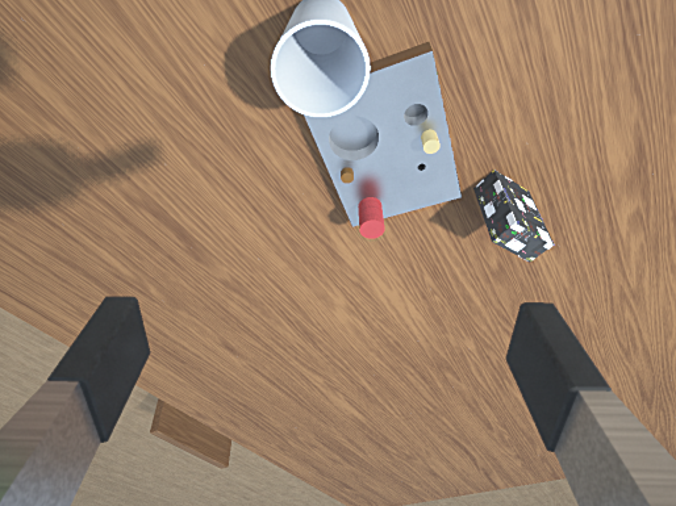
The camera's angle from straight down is 45°.
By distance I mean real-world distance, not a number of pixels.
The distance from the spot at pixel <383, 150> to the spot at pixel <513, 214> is 6 in.
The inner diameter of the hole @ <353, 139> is 2 in.
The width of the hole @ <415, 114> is 1 in.
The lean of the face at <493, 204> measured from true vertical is 0°.
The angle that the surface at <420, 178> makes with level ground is 0°.
